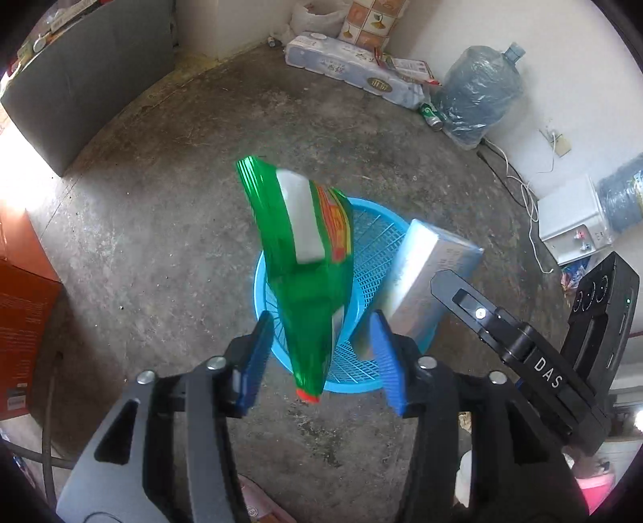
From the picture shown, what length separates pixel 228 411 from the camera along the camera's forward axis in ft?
0.225

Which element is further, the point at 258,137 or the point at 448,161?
the point at 448,161

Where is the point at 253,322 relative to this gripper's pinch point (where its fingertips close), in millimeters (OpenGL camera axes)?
(-137, -95, -328)

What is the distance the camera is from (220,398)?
6.8cm

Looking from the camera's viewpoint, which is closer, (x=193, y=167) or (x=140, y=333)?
(x=140, y=333)

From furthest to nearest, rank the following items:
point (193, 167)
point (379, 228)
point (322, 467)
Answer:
point (193, 167)
point (322, 467)
point (379, 228)

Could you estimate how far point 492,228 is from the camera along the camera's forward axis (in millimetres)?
704

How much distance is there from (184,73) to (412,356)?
976mm

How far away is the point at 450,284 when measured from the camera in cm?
13.0

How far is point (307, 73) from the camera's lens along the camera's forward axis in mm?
688

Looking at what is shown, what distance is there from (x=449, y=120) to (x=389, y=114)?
241 mm

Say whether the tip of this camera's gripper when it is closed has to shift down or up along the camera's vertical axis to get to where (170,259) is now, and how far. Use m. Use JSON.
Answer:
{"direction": "up", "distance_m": 0.028}

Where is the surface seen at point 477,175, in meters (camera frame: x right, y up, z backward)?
(0.571, 0.301, -0.758)

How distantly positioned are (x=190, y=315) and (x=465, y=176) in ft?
2.987

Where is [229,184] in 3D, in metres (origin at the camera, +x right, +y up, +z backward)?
(-0.215, 0.165, -0.518)

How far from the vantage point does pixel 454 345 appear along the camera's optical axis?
1.809 feet

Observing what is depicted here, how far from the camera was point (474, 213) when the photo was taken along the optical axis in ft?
2.277

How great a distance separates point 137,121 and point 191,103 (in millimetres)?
179

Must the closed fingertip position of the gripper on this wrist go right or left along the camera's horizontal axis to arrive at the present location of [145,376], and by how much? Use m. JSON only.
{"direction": "left", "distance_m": 0.066}

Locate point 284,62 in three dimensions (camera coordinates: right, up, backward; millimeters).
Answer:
(-141, 702, -684)

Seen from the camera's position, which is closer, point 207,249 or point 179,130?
point 207,249

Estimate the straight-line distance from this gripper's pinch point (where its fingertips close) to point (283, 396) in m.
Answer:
0.397

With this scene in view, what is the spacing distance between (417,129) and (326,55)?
40.3 cm

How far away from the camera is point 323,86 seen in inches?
26.88

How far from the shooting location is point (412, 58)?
744 mm

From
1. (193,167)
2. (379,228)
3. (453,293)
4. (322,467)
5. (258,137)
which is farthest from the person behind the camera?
(258,137)

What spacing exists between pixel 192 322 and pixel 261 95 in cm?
64.2
